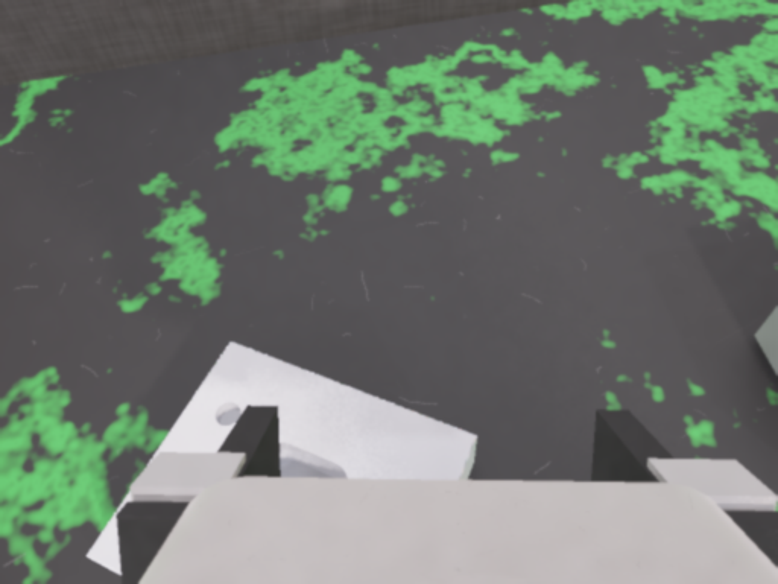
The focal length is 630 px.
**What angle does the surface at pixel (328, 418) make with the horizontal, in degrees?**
0

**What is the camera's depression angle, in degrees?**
54

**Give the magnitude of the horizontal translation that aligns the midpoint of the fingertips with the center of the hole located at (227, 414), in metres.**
0.08

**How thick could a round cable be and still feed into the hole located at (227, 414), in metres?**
0.01

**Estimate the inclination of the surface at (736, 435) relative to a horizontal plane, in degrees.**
0

